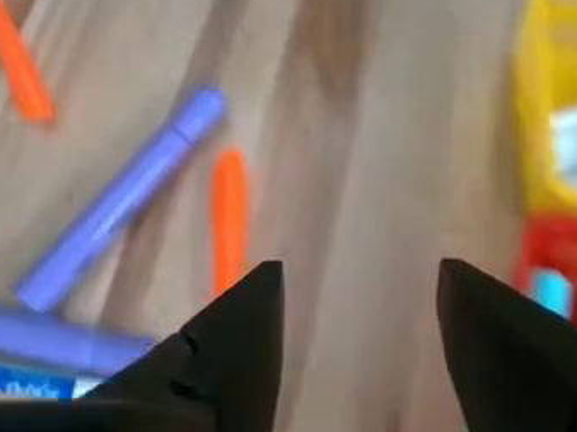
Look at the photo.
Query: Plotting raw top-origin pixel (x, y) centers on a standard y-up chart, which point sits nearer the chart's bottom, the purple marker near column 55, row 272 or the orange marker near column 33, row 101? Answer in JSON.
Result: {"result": "the orange marker"}
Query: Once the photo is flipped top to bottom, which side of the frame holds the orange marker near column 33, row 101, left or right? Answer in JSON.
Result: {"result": "left"}
